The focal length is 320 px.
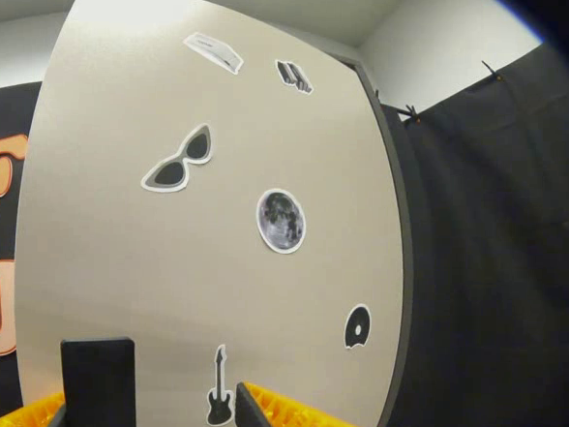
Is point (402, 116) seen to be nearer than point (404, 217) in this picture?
No

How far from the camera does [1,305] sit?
49.0 centimetres

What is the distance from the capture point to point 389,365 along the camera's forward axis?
276 mm

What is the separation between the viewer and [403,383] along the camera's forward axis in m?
0.821

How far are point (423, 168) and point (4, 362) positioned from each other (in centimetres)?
147.8

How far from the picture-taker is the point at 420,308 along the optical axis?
0.913 metres

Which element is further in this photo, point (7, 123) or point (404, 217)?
point (7, 123)

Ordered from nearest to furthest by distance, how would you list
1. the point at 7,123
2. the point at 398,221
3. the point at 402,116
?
the point at 398,221, the point at 7,123, the point at 402,116

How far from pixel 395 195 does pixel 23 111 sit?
0.948 metres

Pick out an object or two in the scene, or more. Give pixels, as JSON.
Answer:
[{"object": "pale grey shoe cabinet door", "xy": [204, 285]}]

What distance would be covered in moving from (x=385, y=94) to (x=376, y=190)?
1.771 metres

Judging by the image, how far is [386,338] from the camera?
0.275 m

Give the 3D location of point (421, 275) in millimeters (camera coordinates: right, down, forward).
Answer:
(460, 197, 948)

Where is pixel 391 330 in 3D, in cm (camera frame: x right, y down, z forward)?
(11.4, 12.0, 28.2)

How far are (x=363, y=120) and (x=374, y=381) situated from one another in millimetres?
296

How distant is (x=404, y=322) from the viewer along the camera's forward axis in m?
0.299

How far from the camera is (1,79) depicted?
778 mm

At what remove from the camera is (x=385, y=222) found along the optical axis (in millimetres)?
303
